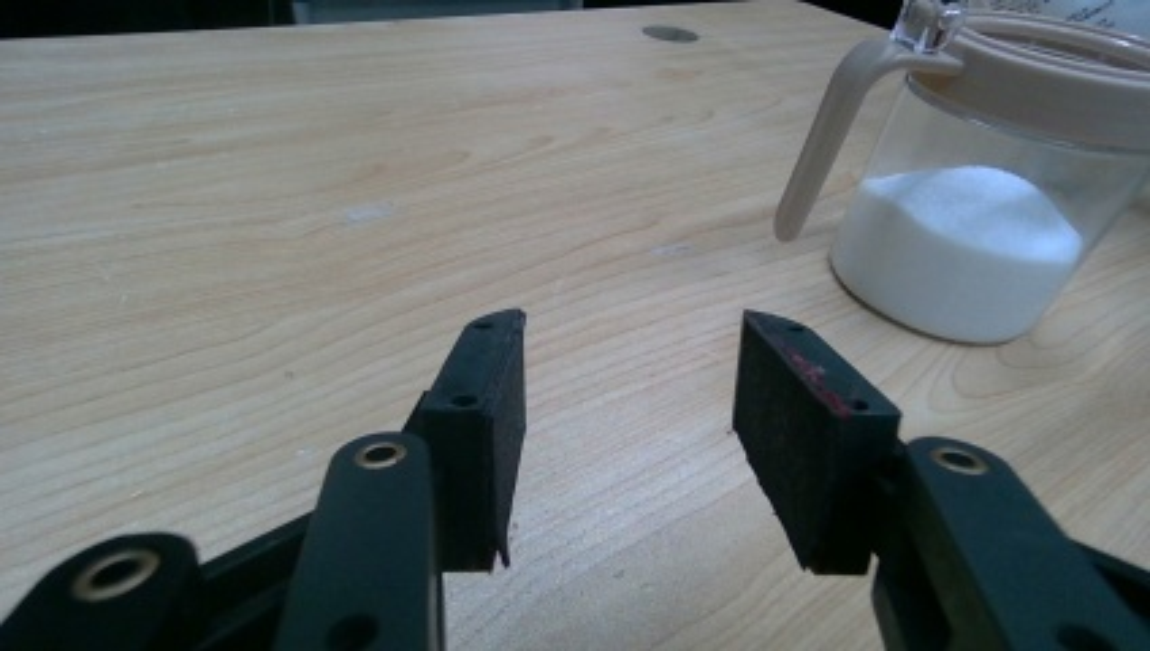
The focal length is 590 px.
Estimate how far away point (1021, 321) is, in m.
0.21
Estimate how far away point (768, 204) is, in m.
0.28
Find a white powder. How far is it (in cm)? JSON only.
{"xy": [956, 250], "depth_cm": 19.5}
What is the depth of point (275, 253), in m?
0.22
